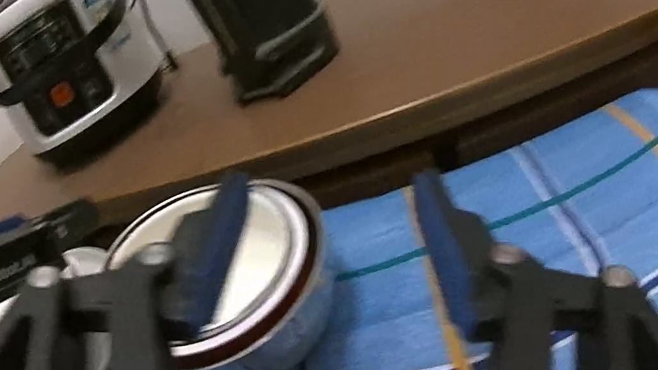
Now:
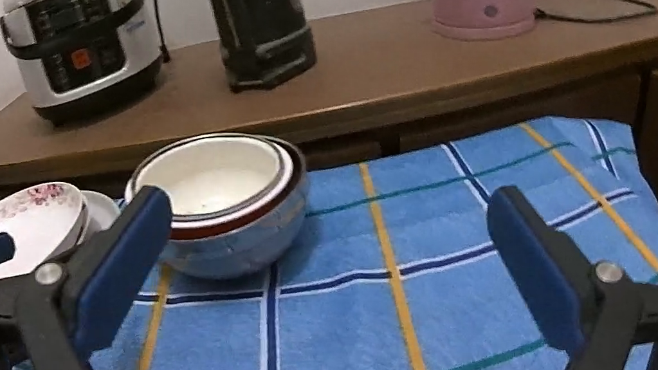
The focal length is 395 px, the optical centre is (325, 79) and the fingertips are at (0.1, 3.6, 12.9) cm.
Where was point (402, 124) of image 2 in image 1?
[458, 126]
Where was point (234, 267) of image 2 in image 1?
out of view
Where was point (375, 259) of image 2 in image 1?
[435, 349]
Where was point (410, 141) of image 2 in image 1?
[471, 146]
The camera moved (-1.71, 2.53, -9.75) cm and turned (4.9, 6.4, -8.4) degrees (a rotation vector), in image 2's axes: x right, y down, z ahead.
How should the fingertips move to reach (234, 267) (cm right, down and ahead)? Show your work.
In image 1: out of view, so can't triangulate
Depth by eye ≈ 21.2 cm
Right of the camera ≈ -5.5 cm
Down from the camera ≈ 11.2 cm
Offset = (right, down, depth) - fingertips = (-5.5, 11.2, 21.2) - (0.1, 3.6, 12.9) = (-5.6, 7.6, 8.3) cm
Would the fingertips close on that exact spot? no
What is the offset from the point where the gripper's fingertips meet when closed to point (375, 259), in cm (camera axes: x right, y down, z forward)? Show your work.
In image 1: (435, 349)
Lens distortion: too large to triangulate
Depth by eye ≈ 23.5 cm
Right of the camera ≈ 3.2 cm
Down from the camera ≈ 11.6 cm
Offset = (right, down, depth) - fingertips = (3.2, 11.6, 23.5) - (0.1, 3.6, 12.9) = (3.1, 8.0, 10.6) cm
Would the fingertips close on that exact spot? no
